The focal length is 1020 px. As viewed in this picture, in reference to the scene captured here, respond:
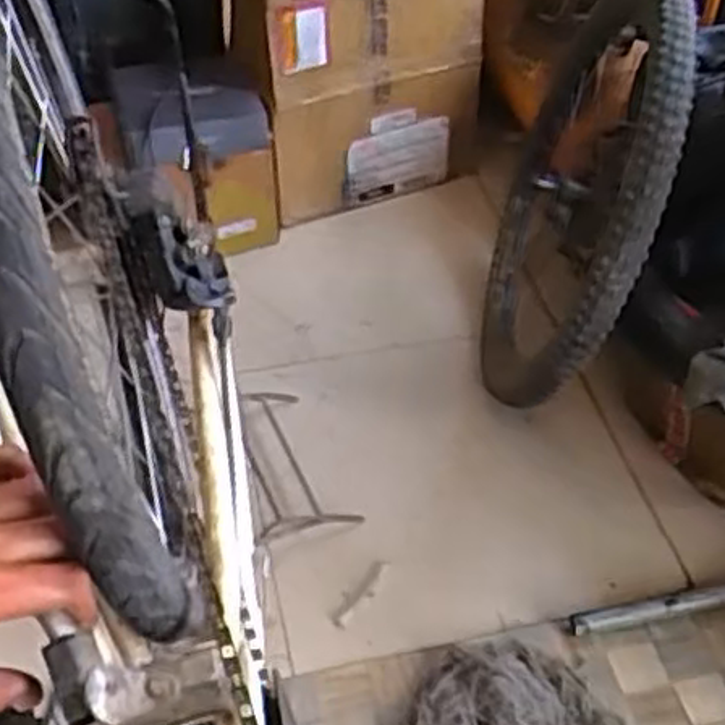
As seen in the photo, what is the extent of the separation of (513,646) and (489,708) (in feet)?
0.36

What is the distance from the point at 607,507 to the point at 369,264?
687 mm

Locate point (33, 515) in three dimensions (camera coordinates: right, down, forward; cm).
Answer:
(-16.1, 7.5, 50.5)

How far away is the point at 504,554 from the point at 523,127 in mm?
949

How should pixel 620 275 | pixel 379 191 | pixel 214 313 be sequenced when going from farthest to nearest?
pixel 379 191
pixel 620 275
pixel 214 313

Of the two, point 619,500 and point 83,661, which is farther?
point 619,500

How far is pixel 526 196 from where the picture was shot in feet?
6.12

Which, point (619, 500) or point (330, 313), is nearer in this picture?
point (619, 500)

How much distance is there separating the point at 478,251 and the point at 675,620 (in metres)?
0.87

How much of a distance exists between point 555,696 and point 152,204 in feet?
3.13

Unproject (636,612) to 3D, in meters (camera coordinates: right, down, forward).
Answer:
(0.377, 0.344, 1.384)

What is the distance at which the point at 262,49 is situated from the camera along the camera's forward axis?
1757mm

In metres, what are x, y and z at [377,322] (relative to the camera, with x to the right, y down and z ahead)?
(0.028, -0.072, 1.872)

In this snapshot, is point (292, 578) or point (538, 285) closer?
point (292, 578)

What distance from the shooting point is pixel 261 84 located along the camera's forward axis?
70.48 inches

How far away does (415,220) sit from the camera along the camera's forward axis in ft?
6.65

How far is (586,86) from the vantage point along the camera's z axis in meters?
1.73

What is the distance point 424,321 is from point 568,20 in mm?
607

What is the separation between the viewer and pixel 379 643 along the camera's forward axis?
1418 mm

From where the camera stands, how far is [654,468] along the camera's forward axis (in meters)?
1.59

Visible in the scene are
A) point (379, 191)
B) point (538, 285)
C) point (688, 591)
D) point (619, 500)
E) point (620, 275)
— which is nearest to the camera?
point (620, 275)

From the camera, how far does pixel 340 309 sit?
1.88 meters

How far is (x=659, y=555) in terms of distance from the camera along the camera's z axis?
1482 millimetres
